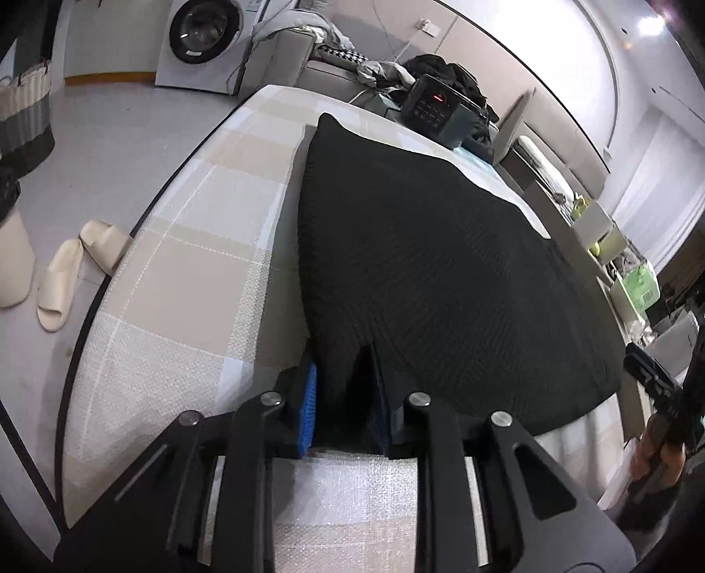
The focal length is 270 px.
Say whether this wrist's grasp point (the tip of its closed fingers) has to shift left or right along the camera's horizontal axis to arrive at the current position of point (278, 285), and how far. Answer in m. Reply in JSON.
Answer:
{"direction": "left", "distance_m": 0.042}

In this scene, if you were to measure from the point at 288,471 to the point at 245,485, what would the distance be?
0.066 m

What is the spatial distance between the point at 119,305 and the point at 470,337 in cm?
24.0

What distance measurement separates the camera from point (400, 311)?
180 millimetres

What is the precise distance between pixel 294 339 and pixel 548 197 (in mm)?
1020

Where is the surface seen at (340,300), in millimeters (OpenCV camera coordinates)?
(-3, 12, 160)

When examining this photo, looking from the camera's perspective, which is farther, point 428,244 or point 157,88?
point 157,88

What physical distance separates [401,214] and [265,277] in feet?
0.494

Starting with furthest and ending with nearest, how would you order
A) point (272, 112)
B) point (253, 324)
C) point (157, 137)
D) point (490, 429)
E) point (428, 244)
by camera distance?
point (157, 137)
point (272, 112)
point (428, 244)
point (253, 324)
point (490, 429)

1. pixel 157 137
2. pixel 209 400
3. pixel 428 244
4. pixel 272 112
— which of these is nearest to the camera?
pixel 209 400

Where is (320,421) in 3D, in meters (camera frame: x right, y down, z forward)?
(-0.012, 0.064, 0.112)

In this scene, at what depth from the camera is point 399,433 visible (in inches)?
2.91

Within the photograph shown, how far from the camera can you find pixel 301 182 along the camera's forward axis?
24.1 cm

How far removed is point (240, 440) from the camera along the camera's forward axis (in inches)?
2.50

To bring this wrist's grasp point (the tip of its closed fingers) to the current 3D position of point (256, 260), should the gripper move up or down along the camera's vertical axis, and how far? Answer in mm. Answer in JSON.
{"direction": "up", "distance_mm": 48}

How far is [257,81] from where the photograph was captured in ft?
4.206

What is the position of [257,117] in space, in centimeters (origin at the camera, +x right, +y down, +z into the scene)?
(-11.7, -21.5, 30.1)

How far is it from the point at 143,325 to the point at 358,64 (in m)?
1.800

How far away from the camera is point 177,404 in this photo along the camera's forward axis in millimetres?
101

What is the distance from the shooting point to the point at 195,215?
171mm

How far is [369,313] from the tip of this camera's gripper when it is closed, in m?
0.040

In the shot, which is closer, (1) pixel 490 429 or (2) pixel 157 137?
(1) pixel 490 429

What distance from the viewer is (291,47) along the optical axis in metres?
1.063

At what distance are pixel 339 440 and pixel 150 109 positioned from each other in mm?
1998

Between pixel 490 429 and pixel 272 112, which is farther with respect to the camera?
pixel 272 112

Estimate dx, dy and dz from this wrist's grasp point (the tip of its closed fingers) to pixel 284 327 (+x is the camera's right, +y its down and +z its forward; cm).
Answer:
(-3.5, -0.8, 2.0)

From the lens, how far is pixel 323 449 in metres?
0.114
